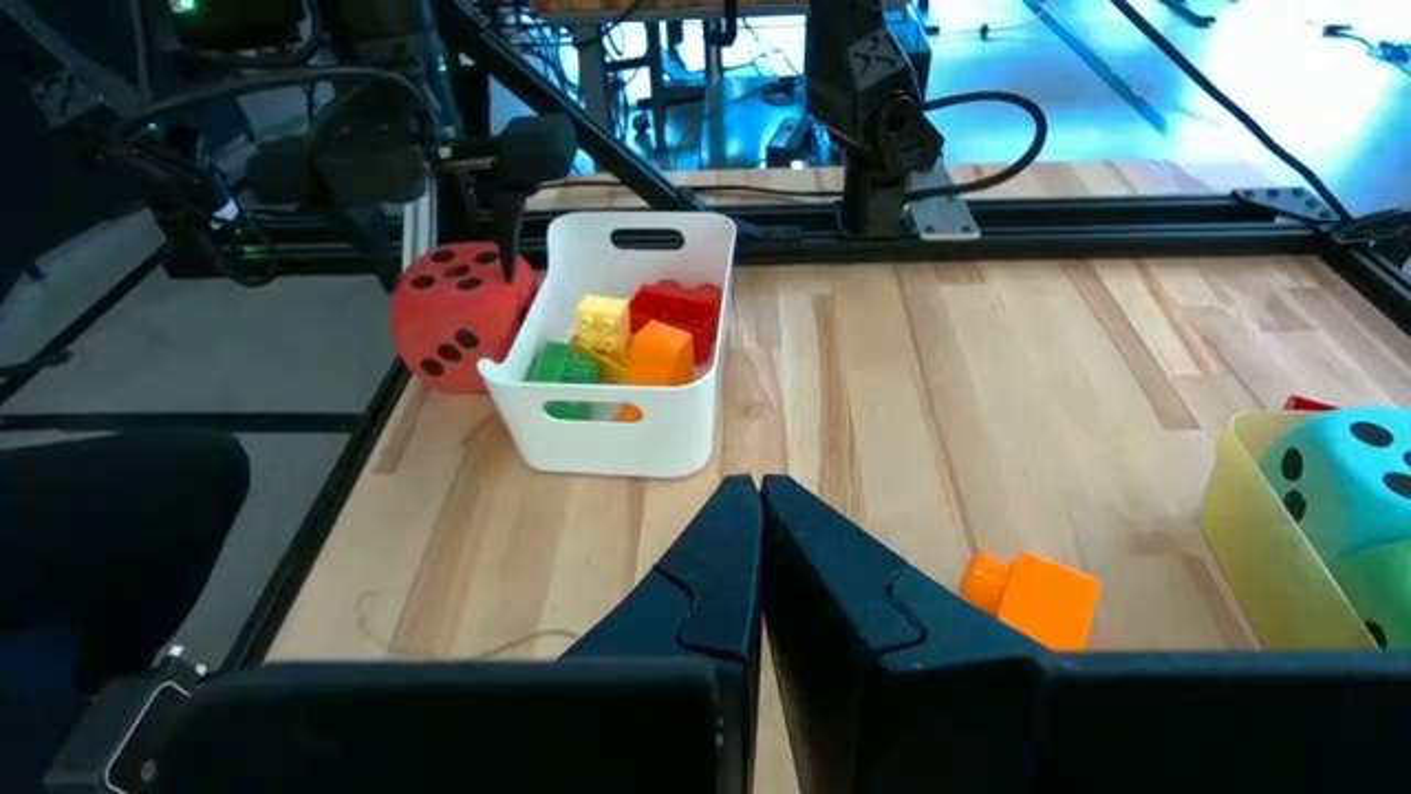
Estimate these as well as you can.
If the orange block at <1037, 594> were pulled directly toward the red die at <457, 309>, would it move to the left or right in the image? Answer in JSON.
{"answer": "left"}
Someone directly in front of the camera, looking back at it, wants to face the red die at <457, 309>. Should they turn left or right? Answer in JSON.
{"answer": "right"}
